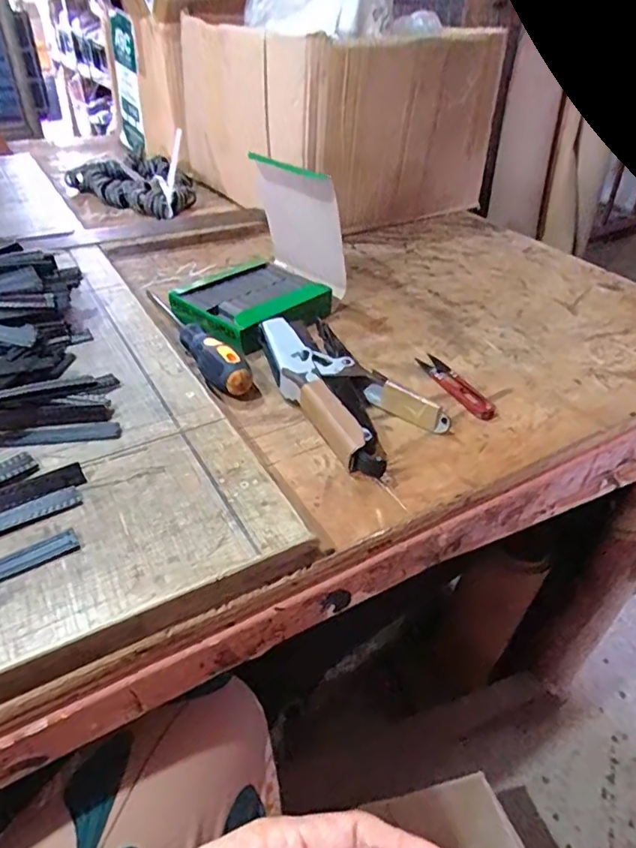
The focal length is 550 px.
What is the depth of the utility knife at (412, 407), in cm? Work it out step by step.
Edge pixels: (367, 386), (450, 428)
Real size parallel to the image plane ≈ 7.4 cm
Size in pixels = √((450 − 367)² + (428 − 386)²) = 93 px
Distance from the camera = focal length × real size / size in pixels = 550 × 7.4 / 93 = 43.8 cm
